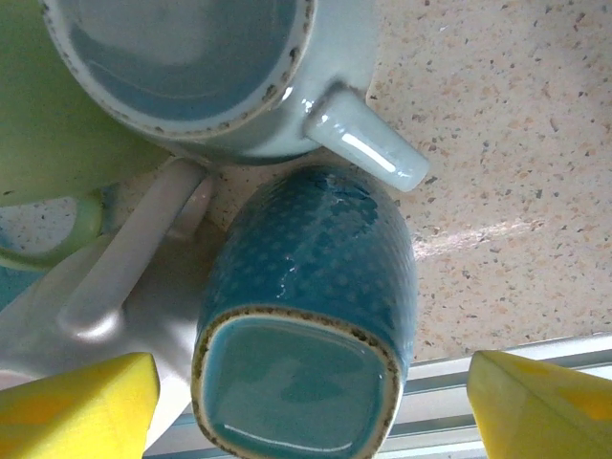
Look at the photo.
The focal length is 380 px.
If the teal blue mug at [306, 316] and the pale blue mug at [191, 67] were packed into a tray keeping their left-to-right order from the photo, which end would the pale blue mug at [191, 67] go in, right or left?

left

Sorting the white mug at [124, 258] and the pale blue mug at [191, 67] by pixel row counted from the top, largest first, which ends up first in the list: the white mug at [124, 258] or the pale blue mug at [191, 67]?

the white mug

Suppose the teal blue mug at [306, 316] leans over sideways onto the white mug at [124, 258]. Which side of the teal blue mug at [306, 316] should be propped, left or right, camera's view?

left

If a waterline drawn on the image rose steadily from its bottom edge, which of the pale blue mug at [191, 67] or the white mug at [124, 258] would it reach first?

the white mug

Moving sideways, through which edge could the pale blue mug at [191, 67] leave the frame only after the longer trip: right or left?

right

